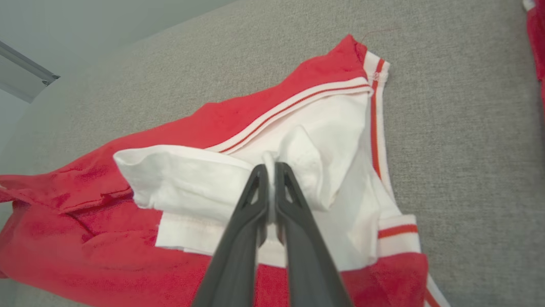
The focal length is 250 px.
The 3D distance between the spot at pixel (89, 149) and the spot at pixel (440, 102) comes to 0.345 meters.
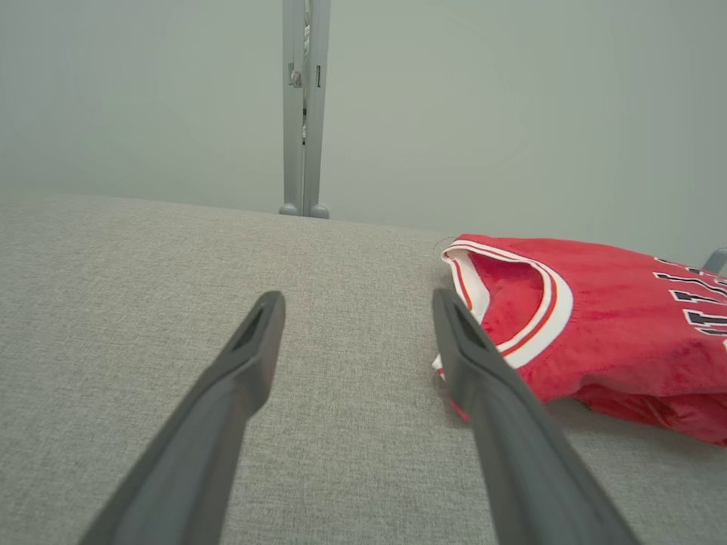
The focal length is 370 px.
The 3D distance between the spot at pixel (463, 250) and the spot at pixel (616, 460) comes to 0.179 meters.
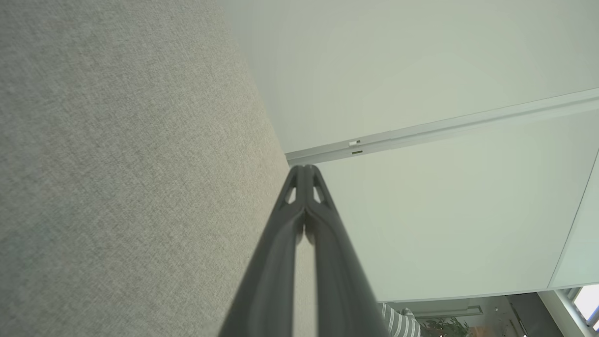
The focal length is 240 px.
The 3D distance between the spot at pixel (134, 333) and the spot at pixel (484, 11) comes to 0.749 meters.
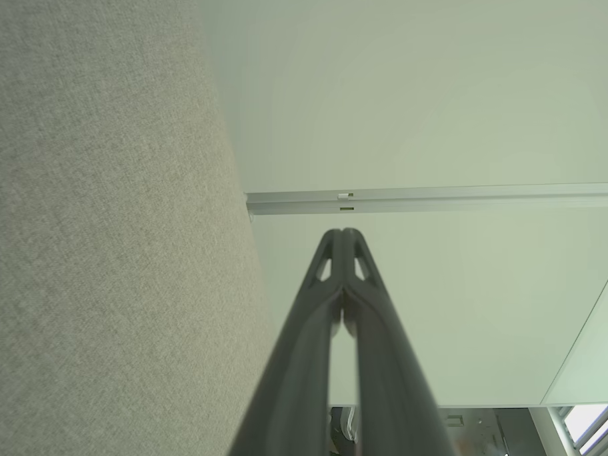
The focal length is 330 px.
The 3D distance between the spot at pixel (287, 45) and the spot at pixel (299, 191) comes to 0.307 meters.
